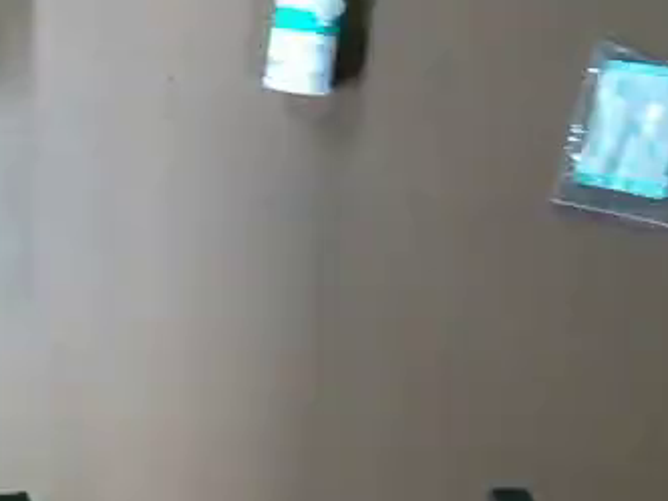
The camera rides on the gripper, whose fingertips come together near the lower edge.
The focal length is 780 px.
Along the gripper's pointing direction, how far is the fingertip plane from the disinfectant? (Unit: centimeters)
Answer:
36.6
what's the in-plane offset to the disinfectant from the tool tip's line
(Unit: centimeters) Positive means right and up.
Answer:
(0.7, 15.7)
